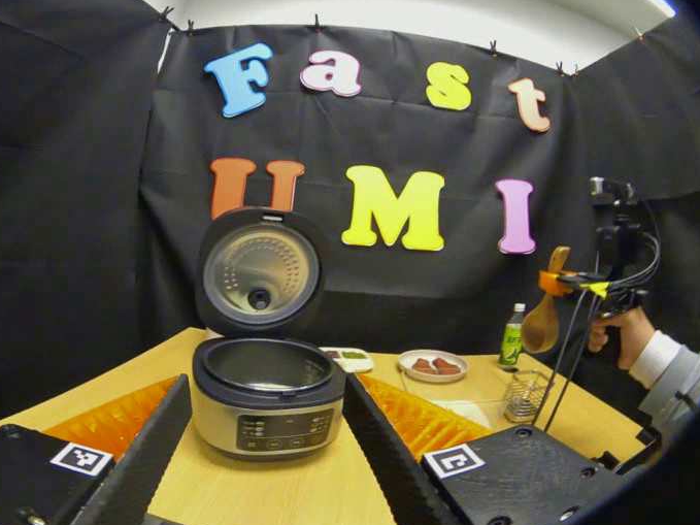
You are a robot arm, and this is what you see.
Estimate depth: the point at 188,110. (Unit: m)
0.961 meters
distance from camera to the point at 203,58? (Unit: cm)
95.5 centimeters
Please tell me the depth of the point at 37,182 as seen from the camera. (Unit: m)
0.545 meters
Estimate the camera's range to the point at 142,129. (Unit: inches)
34.6 inches
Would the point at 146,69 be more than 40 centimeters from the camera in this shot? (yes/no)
yes
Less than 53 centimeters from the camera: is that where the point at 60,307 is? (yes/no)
no
